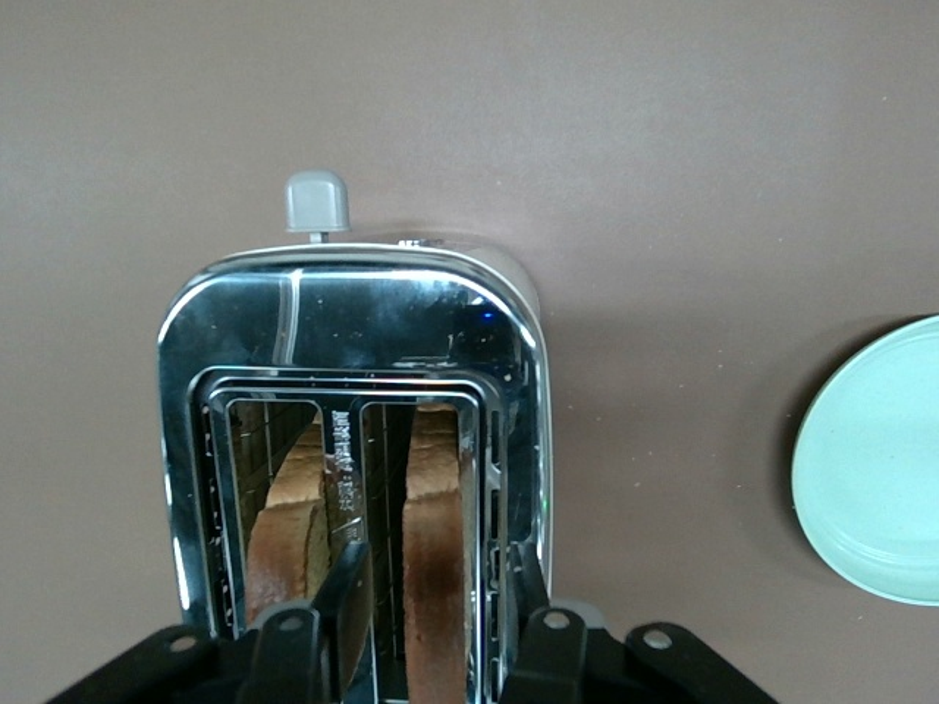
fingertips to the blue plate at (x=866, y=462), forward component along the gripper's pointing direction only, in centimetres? I'd say 21.1 centimetres.
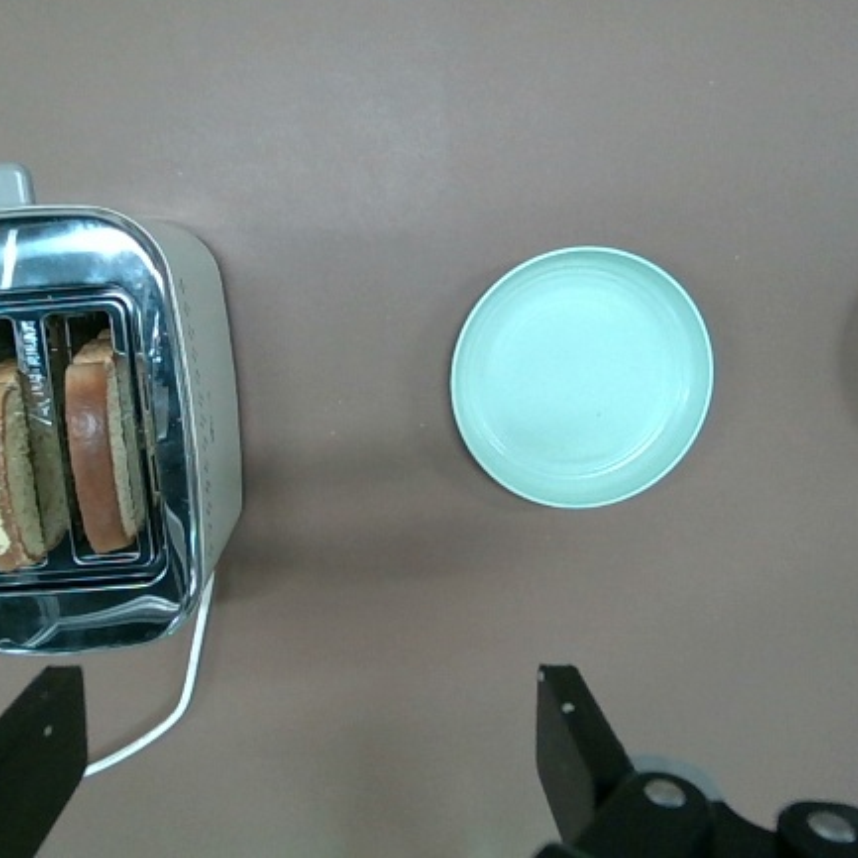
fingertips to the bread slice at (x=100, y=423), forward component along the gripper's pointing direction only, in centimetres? I'd say 21.4 centimetres.
